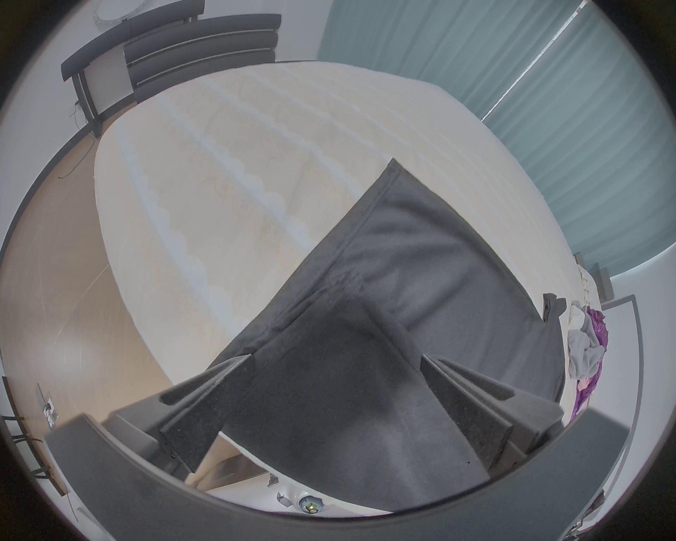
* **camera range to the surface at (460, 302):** 16.0 cm
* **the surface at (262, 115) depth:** 17.5 cm
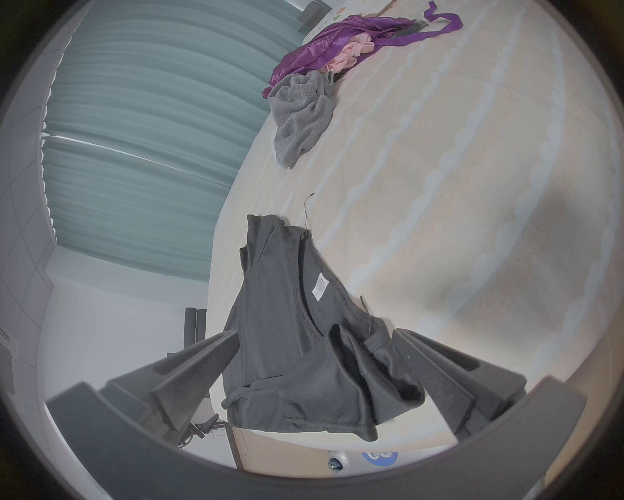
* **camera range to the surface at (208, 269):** 218.9 cm
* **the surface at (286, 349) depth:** 23.5 cm
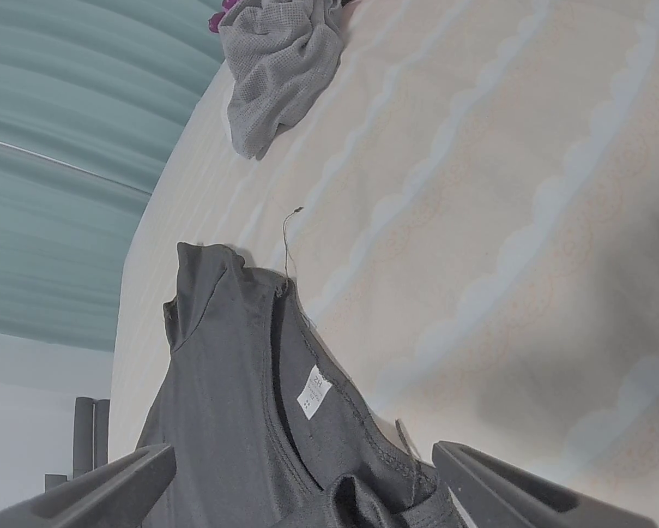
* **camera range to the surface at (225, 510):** 18.5 cm
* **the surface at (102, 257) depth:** 144.9 cm
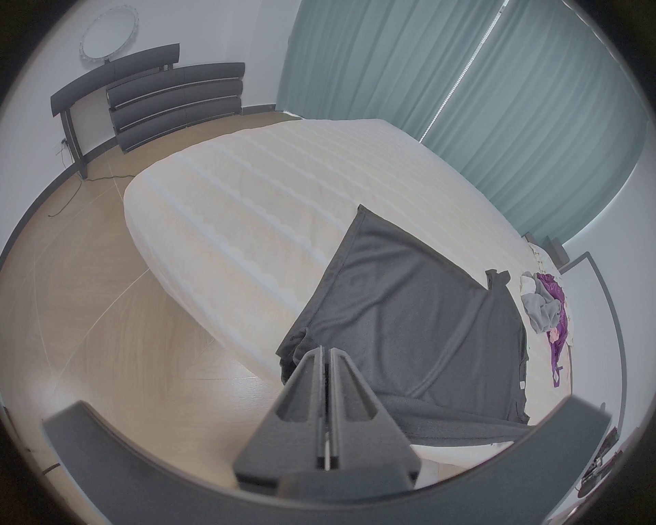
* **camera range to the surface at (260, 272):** 21.2 cm
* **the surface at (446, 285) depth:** 30.5 cm
